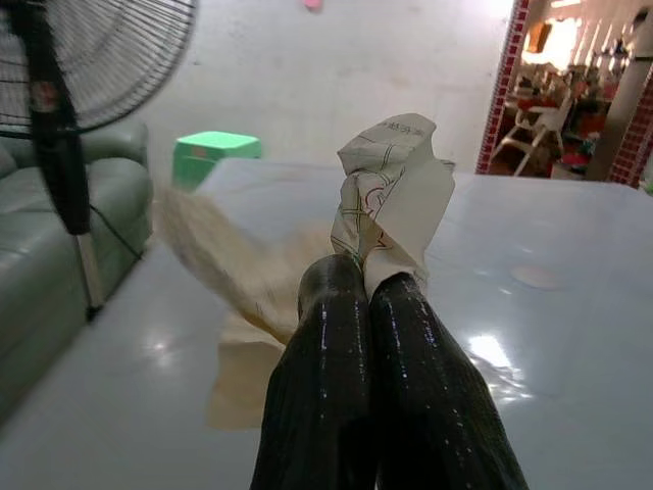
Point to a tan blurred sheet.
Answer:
(240,270)

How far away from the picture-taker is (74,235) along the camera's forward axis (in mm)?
699

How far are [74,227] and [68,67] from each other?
0.846ft

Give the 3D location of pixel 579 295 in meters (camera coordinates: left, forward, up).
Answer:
(-0.239, 0.399, -0.049)

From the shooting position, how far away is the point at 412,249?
0.100m

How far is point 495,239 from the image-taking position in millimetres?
513

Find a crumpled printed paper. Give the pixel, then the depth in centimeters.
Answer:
(393, 188), 11.1 centimeters

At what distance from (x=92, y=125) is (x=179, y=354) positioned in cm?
43.6

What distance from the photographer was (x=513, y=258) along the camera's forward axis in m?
0.463

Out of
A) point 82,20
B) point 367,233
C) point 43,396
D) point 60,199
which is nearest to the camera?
point 367,233

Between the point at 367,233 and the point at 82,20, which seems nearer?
the point at 367,233

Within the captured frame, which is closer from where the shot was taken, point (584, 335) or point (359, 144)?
point (359, 144)

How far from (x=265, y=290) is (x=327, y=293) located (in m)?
0.043

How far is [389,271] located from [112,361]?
0.822 ft

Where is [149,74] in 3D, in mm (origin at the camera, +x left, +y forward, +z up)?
(245, 560, 230)

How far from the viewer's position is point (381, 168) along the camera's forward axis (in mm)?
114

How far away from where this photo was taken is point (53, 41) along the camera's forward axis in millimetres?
539

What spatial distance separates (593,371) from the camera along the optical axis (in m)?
0.299

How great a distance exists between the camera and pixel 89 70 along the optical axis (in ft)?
1.851
